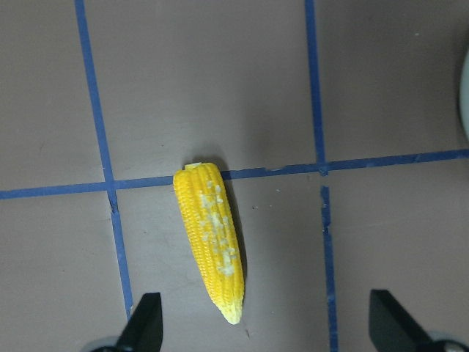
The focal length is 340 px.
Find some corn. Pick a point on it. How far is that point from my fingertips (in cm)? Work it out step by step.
Where the fingertips would meet: at (262, 299), depth ≈ 16.0 cm
Corn: at (199, 187), depth ≈ 33.6 cm
Forward = object depth - fingertip depth = 33.6 - 16.0 = 17.6 cm
Right of the fingertips ≈ -4.9 cm
Down from the fingertips ≈ -4.8 cm
Straight-line distance = sqrt(forward^2 + right^2 + down^2) = sqrt(17.6^2 + (-4.9)^2 + (-4.8)^2) = 18.9 cm
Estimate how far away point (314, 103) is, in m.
0.364
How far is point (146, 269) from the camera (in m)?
0.398
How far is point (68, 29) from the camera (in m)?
0.356
